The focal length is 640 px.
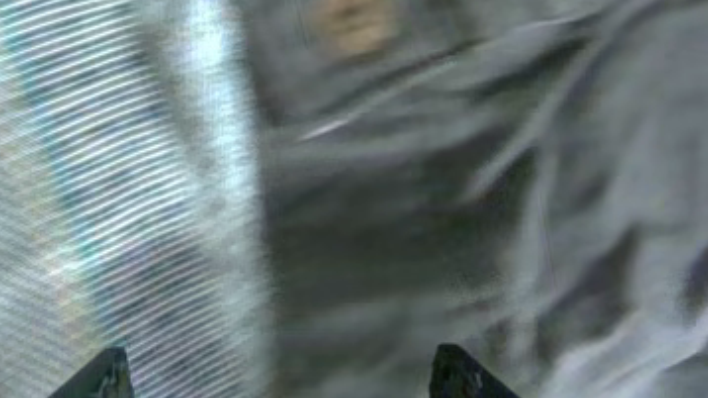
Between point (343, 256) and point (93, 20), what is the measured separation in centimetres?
7.0

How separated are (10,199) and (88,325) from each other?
2.9 centimetres

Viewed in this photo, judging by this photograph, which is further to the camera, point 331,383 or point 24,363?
point 331,383

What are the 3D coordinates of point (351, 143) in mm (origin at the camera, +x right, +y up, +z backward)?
(-1, 12, -138)

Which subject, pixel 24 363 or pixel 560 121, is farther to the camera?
pixel 560 121

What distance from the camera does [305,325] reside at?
14.2 cm

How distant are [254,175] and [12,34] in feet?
0.174

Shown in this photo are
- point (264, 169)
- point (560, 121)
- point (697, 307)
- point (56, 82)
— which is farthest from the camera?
point (697, 307)

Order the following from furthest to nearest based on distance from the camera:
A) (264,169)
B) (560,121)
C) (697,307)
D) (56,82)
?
(697,307)
(560,121)
(264,169)
(56,82)

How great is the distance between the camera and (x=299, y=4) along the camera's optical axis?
0.125 meters

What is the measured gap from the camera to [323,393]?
0.482ft

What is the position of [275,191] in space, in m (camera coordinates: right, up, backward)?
(-0.017, 0.002, -0.135)

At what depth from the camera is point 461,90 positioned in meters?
0.146

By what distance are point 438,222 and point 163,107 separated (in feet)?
0.216

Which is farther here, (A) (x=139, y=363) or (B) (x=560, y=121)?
(B) (x=560, y=121)

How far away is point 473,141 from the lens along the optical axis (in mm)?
149

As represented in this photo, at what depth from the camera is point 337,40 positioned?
0.130m

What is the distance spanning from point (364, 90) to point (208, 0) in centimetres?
3.7

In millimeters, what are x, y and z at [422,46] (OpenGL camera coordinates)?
(14, 32, -137)

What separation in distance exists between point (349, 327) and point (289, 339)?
13 millimetres

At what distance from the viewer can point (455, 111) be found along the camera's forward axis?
5.74 inches

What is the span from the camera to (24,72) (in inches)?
4.22

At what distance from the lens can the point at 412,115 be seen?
0.141 meters
